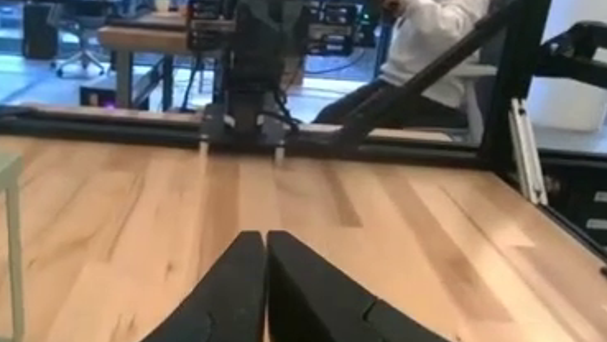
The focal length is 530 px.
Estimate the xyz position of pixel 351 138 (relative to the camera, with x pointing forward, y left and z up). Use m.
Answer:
(0.795, -0.066, 0.047)

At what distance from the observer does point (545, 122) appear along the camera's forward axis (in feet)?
13.961

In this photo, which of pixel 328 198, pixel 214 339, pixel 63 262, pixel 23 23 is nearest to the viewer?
pixel 214 339

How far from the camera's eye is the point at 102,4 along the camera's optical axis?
3.806 meters

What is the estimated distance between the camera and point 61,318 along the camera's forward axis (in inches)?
14.62

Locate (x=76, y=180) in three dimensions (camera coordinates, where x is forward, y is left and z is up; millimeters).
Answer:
(605, 271, -11)

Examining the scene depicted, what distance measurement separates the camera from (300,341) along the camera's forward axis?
0.078m

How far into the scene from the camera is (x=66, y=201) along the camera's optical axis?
549 millimetres

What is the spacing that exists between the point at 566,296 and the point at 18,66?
445.7cm

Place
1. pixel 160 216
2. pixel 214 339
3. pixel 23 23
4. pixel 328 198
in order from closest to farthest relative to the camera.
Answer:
pixel 214 339, pixel 160 216, pixel 328 198, pixel 23 23

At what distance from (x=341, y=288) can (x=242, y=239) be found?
0.086ft

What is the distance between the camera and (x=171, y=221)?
540 mm

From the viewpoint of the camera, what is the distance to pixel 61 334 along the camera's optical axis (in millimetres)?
354

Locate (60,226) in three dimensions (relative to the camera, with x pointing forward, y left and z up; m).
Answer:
(0.497, 0.240, -0.055)

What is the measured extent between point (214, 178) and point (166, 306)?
27.7 centimetres

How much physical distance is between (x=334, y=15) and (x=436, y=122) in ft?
6.503

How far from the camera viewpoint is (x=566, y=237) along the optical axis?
2.060 feet

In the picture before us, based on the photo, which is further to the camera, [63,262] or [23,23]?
[23,23]

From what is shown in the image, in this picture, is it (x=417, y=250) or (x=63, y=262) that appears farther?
(x=417, y=250)

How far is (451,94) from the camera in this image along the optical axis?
2.465m

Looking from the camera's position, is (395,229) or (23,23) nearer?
(395,229)

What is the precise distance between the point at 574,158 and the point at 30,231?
2.458 ft

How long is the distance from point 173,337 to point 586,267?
0.584 metres
